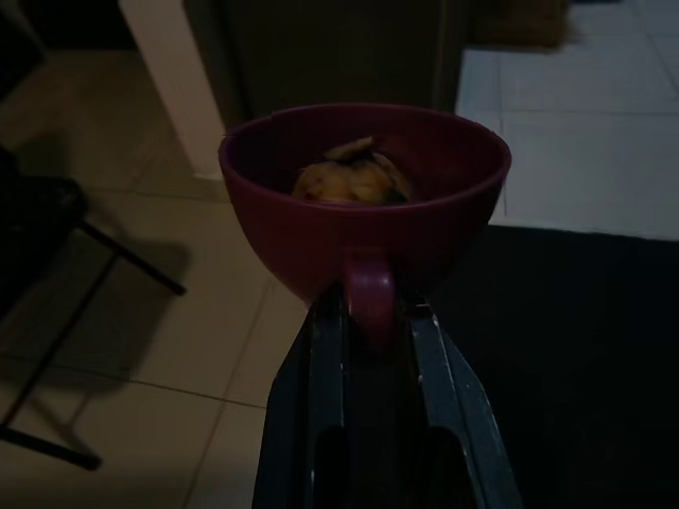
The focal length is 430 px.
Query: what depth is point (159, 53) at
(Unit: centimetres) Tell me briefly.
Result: 93.7 cm, roughly.
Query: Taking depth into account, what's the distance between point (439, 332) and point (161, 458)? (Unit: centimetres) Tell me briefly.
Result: ~88.6 cm
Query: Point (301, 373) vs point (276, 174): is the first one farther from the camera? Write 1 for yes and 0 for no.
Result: 0
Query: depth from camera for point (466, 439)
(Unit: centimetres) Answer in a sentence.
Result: I'd say 6.5 cm.
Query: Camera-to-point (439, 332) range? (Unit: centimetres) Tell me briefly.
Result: 8.0 cm, roughly.
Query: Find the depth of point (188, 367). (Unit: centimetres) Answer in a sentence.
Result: The camera is 91.1 cm from point (188, 367).
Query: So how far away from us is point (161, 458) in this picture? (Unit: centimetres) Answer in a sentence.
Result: Its depth is about 80.5 cm.
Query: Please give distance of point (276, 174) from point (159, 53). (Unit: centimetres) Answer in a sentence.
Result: I'd say 94.1 cm.
